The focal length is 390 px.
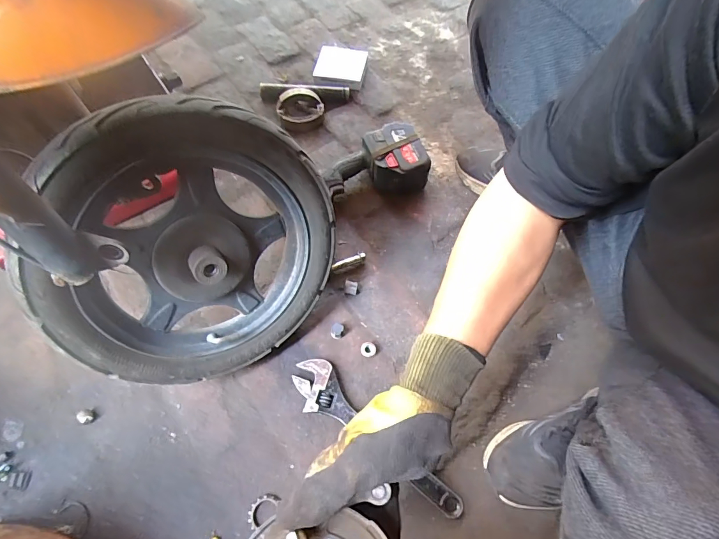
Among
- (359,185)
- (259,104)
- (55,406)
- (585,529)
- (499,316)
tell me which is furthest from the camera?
(259,104)

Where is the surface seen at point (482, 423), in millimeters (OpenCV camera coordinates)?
(181, 226, 575)

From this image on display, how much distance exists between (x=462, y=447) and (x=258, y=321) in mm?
342

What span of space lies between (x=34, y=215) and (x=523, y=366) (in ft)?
2.076

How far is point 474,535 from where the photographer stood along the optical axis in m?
0.508

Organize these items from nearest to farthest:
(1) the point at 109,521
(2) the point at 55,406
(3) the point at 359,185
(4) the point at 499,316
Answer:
(4) the point at 499,316
(1) the point at 109,521
(2) the point at 55,406
(3) the point at 359,185

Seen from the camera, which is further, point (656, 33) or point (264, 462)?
point (264, 462)

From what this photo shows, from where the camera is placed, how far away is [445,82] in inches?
37.00

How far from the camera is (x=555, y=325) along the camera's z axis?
648 mm

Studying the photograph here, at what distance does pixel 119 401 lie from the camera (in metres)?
0.567

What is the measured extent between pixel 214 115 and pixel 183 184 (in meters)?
0.088

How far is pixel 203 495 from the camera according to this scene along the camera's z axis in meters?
0.516

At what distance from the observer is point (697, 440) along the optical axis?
21.2 cm

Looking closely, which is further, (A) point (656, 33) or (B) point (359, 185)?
(B) point (359, 185)

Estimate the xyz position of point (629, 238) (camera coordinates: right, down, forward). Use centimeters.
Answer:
(27.5, -3.2, 39.9)

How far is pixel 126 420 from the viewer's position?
1.827 feet

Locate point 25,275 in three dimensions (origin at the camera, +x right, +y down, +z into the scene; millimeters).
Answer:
(-323, 6, 379)

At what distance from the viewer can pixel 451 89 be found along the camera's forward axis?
926 mm

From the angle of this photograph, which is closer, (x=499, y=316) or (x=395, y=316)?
(x=499, y=316)

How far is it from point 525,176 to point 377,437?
0.246m

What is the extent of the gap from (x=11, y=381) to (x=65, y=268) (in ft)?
1.214

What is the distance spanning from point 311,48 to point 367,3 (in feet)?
0.909

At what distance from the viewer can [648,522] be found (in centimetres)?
18.1
